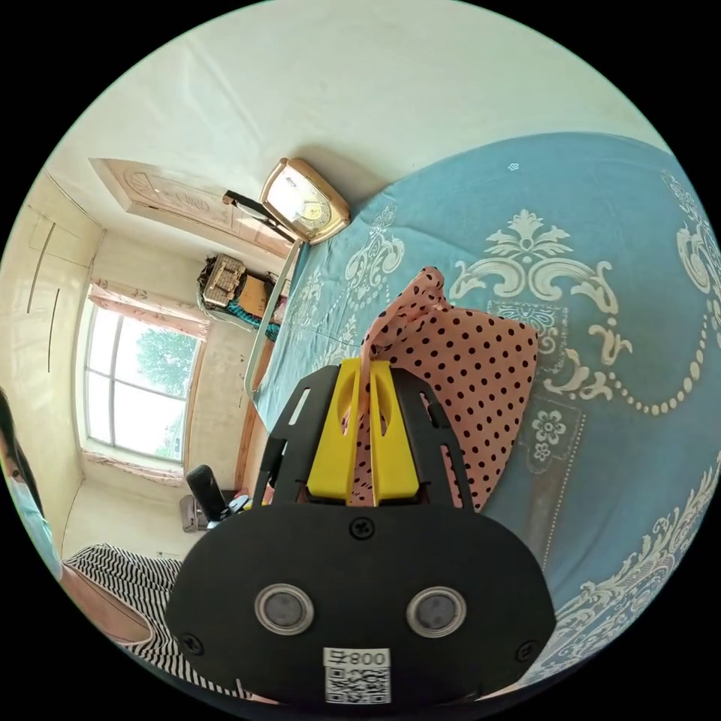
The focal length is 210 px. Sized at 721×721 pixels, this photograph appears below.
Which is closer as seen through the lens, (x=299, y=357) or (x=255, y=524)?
(x=255, y=524)

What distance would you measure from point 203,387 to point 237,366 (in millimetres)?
779

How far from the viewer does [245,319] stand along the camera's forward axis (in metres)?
2.72

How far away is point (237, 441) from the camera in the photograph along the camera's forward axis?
3.80 metres

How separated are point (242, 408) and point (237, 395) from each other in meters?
0.30

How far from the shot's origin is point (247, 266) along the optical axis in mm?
2466

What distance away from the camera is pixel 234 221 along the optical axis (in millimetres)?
1493

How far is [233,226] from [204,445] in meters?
3.99

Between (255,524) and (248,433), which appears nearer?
(255,524)

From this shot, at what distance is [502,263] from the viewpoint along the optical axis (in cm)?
30.6

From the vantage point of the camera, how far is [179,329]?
269.5cm

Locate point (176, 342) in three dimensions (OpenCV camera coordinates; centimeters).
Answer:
(-331.8, -41.4, 282.8)

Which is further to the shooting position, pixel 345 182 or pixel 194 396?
pixel 194 396

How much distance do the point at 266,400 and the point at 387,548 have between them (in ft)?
3.89

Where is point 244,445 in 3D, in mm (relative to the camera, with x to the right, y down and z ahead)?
(-2547, 1695, 3890)

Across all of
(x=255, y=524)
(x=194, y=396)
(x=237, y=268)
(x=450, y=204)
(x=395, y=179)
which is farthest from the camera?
(x=194, y=396)

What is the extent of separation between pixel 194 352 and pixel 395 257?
403.2 cm

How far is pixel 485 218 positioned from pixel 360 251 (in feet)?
1.58

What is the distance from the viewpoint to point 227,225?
1618 mm

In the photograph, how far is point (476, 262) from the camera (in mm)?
349

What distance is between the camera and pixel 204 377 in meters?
3.21

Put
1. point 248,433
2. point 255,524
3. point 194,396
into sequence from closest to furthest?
point 255,524 → point 194,396 → point 248,433

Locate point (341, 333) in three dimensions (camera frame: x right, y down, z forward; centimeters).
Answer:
(-7.2, -10.5, 67.4)
